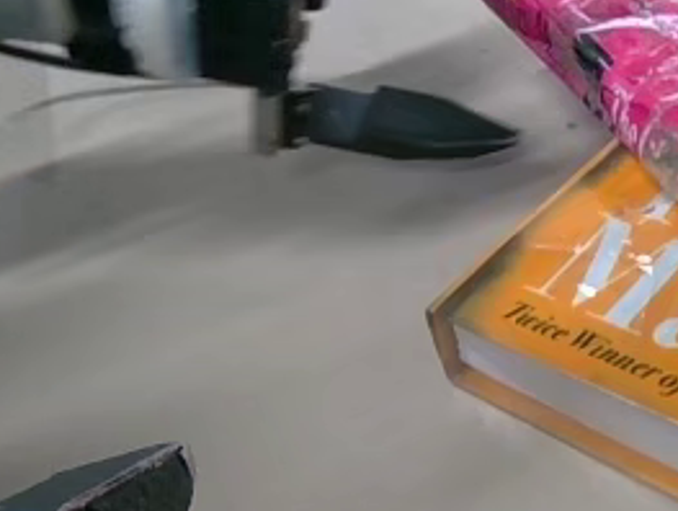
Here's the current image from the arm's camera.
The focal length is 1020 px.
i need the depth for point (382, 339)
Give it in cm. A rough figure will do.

Point (382, 339) has a depth from the camera of 31 cm.

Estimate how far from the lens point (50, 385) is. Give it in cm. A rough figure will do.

Point (50, 385) is at a depth of 33 cm.

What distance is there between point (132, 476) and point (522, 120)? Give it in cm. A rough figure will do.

The straight-line distance between point (132, 476) and point (522, 120) is 30 cm.

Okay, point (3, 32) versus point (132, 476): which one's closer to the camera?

Comparing point (3, 32) and point (132, 476), the smaller distance from the camera belongs to point (132, 476).

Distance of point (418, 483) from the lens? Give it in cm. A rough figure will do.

Point (418, 483) sits 26 cm from the camera.

